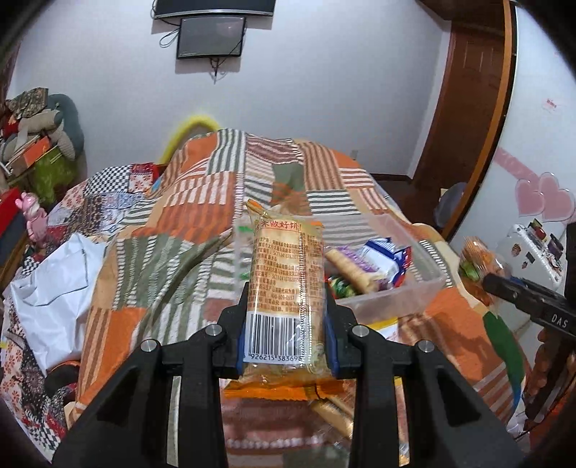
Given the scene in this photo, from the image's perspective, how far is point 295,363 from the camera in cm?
7.4

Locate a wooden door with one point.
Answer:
(468,108)

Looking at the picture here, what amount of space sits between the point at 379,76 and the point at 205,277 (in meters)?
1.93

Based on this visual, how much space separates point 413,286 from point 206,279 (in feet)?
0.87

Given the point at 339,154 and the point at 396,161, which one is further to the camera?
the point at 396,161

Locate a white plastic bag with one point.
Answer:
(54, 288)

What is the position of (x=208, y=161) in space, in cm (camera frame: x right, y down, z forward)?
(-22.6, -19.9, 57.0)

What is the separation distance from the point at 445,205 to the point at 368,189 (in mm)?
1371

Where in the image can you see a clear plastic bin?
(396, 299)

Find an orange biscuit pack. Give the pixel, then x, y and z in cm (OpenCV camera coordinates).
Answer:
(288,266), at (0.0, 1.5, 9.8)

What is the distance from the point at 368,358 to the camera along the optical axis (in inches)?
2.45

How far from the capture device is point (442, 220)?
4.968ft

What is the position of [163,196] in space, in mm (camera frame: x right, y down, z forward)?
(-316, -90, 489)

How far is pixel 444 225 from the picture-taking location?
149.5 centimetres

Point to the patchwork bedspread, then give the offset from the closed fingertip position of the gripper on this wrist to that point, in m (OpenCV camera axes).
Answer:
(187, 230), offset (-0.166, -0.037, 0.208)

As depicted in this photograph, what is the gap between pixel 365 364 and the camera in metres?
0.06

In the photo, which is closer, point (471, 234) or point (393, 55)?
point (471, 234)

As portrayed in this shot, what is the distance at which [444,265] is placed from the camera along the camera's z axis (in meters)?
0.34

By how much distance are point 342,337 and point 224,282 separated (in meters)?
0.24

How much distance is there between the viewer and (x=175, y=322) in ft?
0.76

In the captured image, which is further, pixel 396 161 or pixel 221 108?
pixel 396 161

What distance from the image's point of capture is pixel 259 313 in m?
0.08
